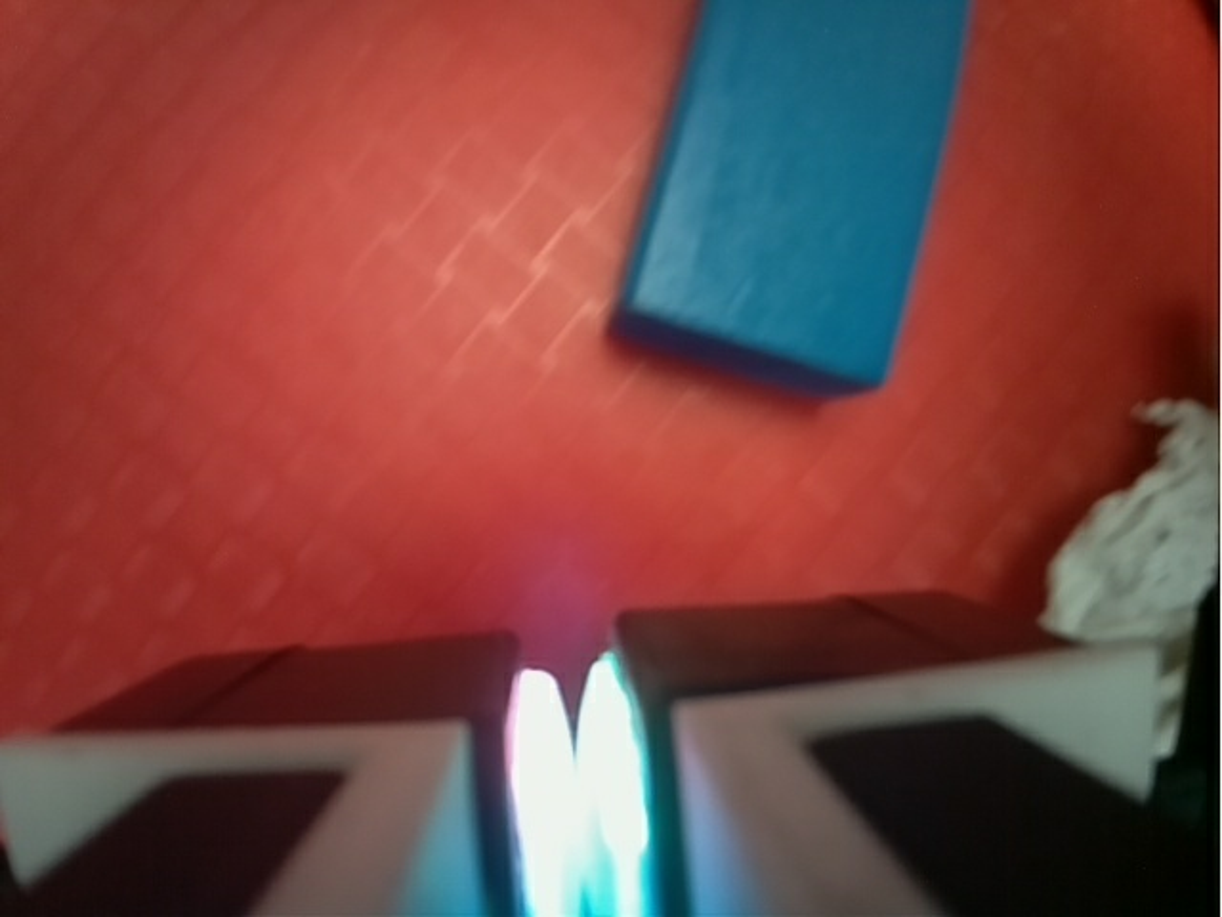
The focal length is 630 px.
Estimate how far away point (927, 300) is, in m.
0.083
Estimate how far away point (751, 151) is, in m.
0.066
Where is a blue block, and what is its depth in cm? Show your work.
Position in the image: (778, 239)
Endpoints: (667, 143), (927, 205)
Size in pixels = √((927 − 667)² + (205 − 143)²) = 267 px
Physical size ≈ 2.9 cm
Distance from the camera = focal length × physical size / size in pixels = 630 × 2.9 / 267 = 6.8 cm
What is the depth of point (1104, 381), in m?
0.084
